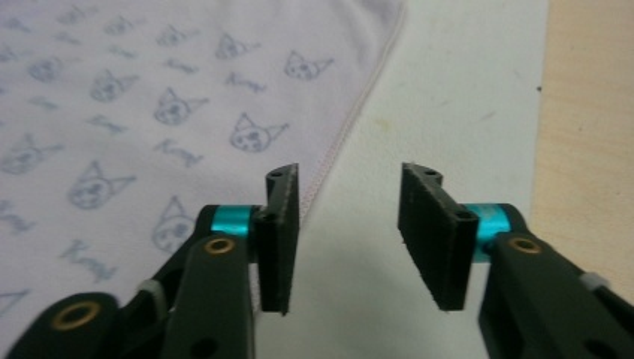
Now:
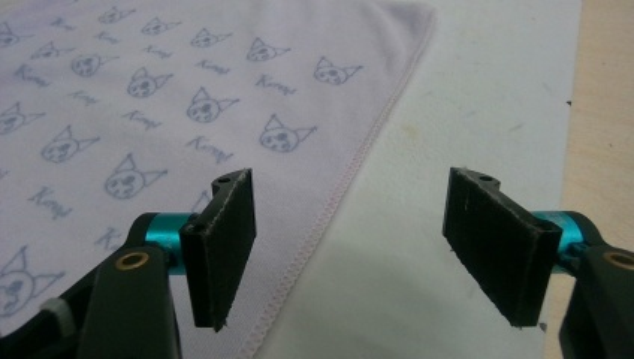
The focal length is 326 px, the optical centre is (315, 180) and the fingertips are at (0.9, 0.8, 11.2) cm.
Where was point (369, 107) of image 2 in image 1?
[341, 101]
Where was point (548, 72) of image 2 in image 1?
[518, 58]
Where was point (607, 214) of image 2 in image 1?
[578, 198]
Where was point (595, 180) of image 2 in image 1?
[567, 164]
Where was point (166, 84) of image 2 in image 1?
[132, 86]
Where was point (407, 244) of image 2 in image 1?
[382, 240]
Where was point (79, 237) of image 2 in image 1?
[43, 251]
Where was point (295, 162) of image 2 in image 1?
[266, 161]
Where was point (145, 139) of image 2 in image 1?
[111, 145]
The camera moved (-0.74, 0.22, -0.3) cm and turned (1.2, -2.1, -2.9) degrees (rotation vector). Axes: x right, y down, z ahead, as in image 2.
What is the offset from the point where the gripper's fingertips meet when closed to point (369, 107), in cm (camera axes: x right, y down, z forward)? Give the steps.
Same point in image 1: (341, 101)
Lens distortion: small
Without the rotation = (341, 101) rotated by (-1.2, 2.1, 2.9) degrees = (357, 110)
Parallax in x = 357 - 369 = -12 px
Pixels from centre = 357 - 315 = 42 px
Depth = (focal length * move right - pixels from centre * move ahead) / parallax = (326 * (-0.74) - 42 * (-0.3)) / (-12) = (-241.24 - (-12.6)) / (-12) = -228.64 / (-12) = 19.1 cm
Right of the camera = (x - centre x) * depth / focal length = (369 - 315) * 19.1 / 326 = 3.2 cm
Down from the camera = (y - centre y) * depth / focal length = (107 - 180) * 19.1 / 326 = -4.3 cm
From the fingertips = (right, down, depth) - fingertips = (3.2, -4.3, 19.1) - (0.9, 0.8, 11.2) = (2.3, -5.1, 7.9) cm
Would the fingertips close on that exact spot? no
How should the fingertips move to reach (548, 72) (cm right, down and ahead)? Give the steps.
Same point in image 1: (518, 58)
Lens distortion: small
Without the rotation = (518, 58) rotated by (-1.2, 2.1, 2.9) degrees = (539, 74)
Parallax in x = 539 - 548 = -9 px, too small to triangulate
Depth by eye: about 19.4 cm
Right of the camera: about 14.0 cm
Down from the camera: about -6.5 cm
From the fingertips = (right, down, depth) - fingertips = (14.0, -6.5, 19.4) - (0.9, 0.8, 11.2) = (13.1, -7.3, 8.2) cm
Would the fingertips close on that exact spot? no
